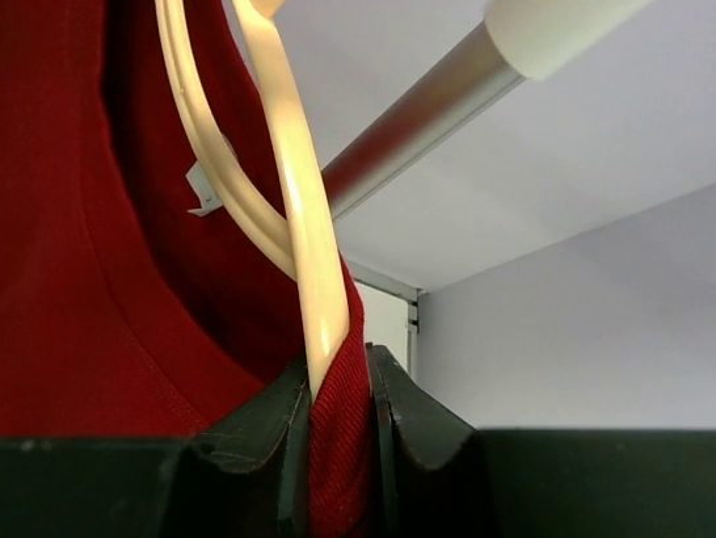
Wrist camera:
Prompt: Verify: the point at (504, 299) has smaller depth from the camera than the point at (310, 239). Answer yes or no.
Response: No

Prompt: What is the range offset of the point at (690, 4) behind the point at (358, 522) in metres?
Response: Around 0.258m

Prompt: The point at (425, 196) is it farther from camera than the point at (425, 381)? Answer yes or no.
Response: No

